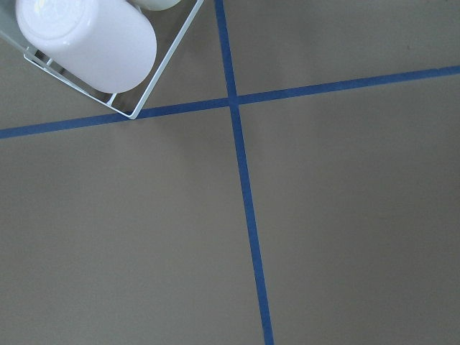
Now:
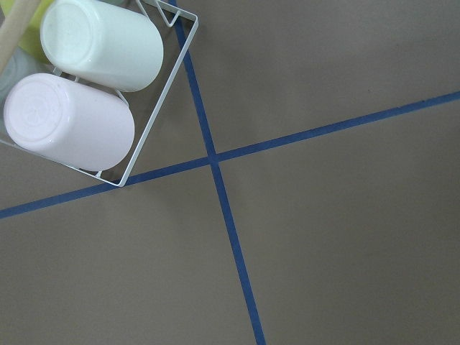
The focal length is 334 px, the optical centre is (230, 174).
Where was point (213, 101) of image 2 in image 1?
[240, 38]
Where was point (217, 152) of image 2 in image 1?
[238, 93]
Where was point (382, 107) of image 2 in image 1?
[420, 66]
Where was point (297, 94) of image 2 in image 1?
[331, 41]
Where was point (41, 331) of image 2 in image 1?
[37, 259]
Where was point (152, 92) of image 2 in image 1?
[174, 20]
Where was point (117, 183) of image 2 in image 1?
[129, 114]
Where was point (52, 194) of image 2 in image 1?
[57, 118]
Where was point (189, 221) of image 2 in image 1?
[201, 164]
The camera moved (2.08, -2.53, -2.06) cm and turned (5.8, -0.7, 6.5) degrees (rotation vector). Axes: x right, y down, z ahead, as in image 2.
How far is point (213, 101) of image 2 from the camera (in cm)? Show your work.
In image 1: (240, 38)
Lens distortion: small
With the camera's turn undone = (240, 38) rotated by (-5.8, 0.7, -6.5) degrees = (231, 75)
Shift in y = 75 - 101 = -26 px
Pixels from centre = 75 - 174 = -99 px
Depth = (focal length × move down - pixels from centre × move ahead) / shift = (334 × (-2.53) - (-99) × (-2.06)) / (-26) = (-845.02 - 203.94) / (-26) = -1048.96 / (-26) = 40.3 cm
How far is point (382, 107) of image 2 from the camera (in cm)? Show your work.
In image 1: (420, 66)
Lens distortion: small
With the camera's turn undone = (420, 66) rotated by (-5.8, 0.7, -6.5) degrees = (408, 81)
Shift in x = 408 - 382 = 26 px
Pixels from centre = 408 - 230 = 178 px
Depth = (focal length × move right - pixels from centre × move ahead) / shift = (334 × 2.08 - 178 × (-2.06)) / 26 = (694.72 - (-366.68)) / 26 = 1061.4 / 26 = 40.8 cm
